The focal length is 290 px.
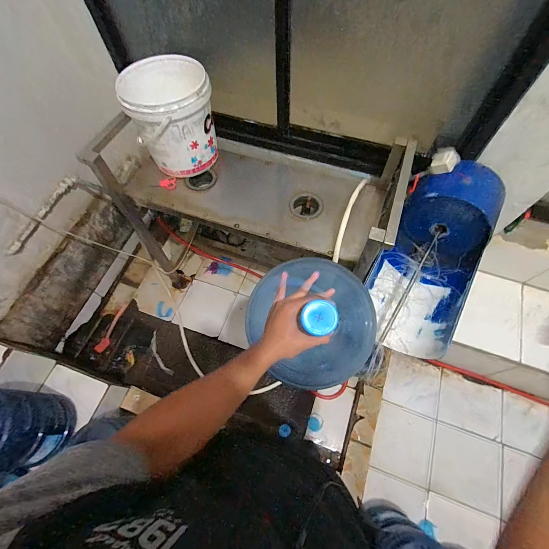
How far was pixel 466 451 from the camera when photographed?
4.031 feet

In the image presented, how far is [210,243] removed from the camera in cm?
180.1

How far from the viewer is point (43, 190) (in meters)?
1.223

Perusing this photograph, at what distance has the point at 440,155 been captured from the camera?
37.19 inches

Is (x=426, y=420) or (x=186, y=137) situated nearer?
(x=186, y=137)

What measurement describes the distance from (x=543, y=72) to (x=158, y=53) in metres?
1.215

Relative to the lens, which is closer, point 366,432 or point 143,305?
point 366,432

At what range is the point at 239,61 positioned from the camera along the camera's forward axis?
1042 mm

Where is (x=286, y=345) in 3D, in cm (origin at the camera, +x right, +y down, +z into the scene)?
(1.9, 11.6, 47.5)

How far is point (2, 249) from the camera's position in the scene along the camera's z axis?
1.124 metres

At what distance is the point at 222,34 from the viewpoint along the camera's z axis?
988 mm

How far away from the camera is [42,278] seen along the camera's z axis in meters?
1.274

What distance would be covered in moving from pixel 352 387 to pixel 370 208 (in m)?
0.862

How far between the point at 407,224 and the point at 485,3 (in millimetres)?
582

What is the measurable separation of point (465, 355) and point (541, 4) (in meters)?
1.330

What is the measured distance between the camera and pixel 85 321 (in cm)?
156.8

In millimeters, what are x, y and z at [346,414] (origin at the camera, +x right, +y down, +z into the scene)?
(338, 658, 1366)

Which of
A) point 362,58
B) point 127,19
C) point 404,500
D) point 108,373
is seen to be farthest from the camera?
point 108,373

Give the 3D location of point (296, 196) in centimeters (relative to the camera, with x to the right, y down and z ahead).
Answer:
(8.3, -30.1, 112.1)

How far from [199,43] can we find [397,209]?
2.988 feet

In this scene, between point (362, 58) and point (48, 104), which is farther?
point (48, 104)

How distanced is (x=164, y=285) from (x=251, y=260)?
53.5cm

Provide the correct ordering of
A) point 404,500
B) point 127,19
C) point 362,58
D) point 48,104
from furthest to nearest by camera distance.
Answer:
1. point 404,500
2. point 48,104
3. point 127,19
4. point 362,58
